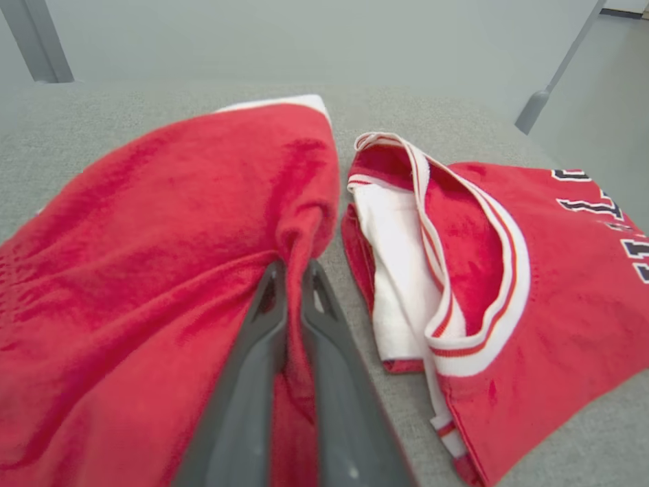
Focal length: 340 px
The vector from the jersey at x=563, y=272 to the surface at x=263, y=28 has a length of 22.8 in.
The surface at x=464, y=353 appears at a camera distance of 5.6 in.
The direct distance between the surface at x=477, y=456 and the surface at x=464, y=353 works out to 1.5 in.
